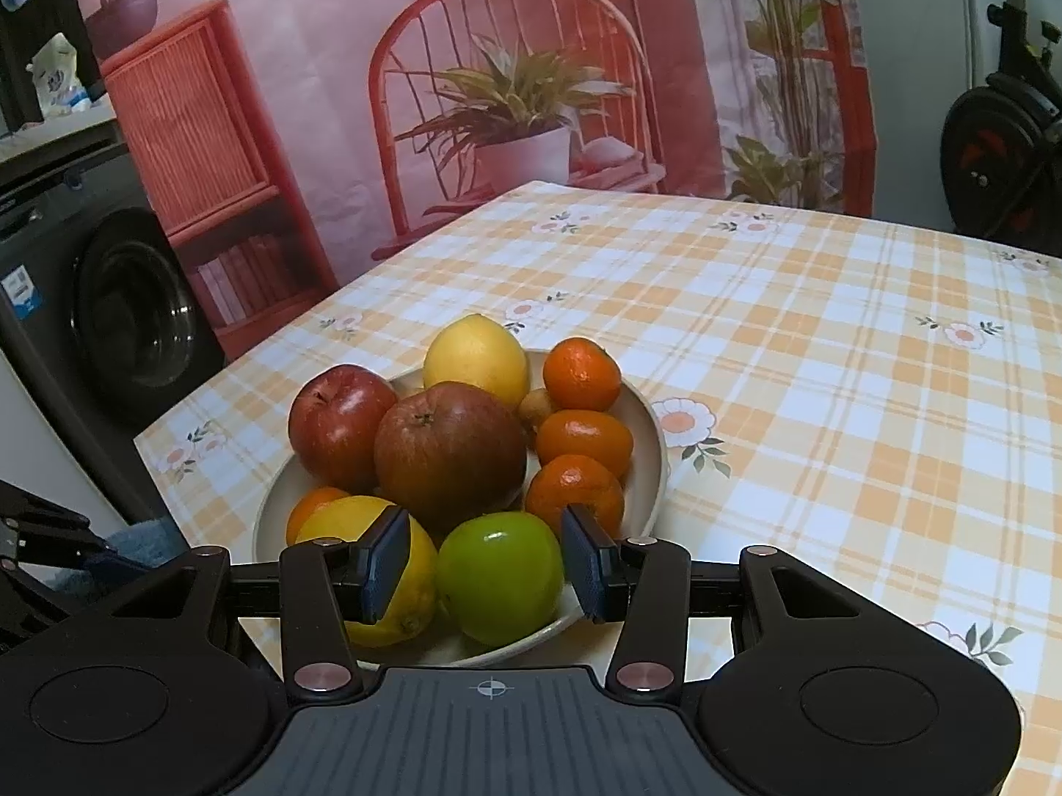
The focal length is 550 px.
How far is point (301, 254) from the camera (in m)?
0.730
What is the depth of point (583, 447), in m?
0.225
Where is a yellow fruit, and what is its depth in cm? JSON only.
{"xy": [471, 350], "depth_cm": 27.0}
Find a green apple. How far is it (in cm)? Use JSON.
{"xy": [500, 566], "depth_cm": 17.2}
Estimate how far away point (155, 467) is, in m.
0.373
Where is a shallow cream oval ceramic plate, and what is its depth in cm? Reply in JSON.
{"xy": [442, 645], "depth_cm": 19.2}
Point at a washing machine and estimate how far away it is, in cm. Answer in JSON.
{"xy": [67, 260], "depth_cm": 77.0}
